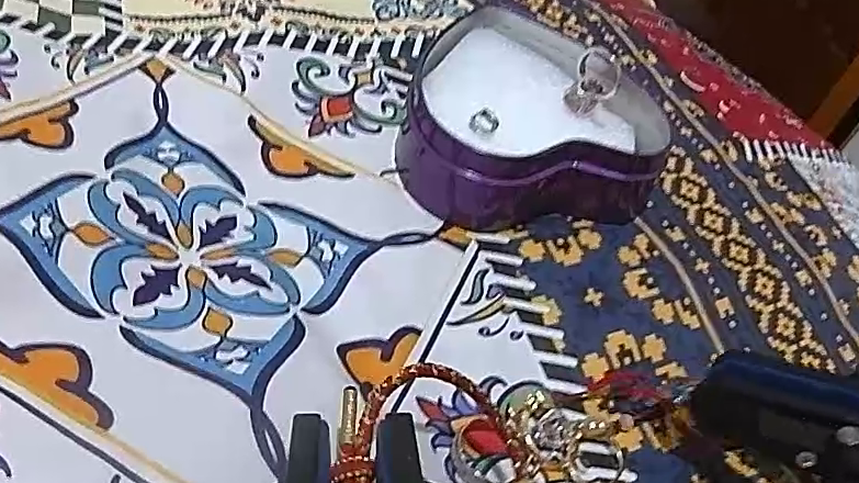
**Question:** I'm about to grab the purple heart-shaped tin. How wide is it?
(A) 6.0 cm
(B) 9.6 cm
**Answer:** B

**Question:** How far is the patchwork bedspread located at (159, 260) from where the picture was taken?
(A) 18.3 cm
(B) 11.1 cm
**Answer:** A

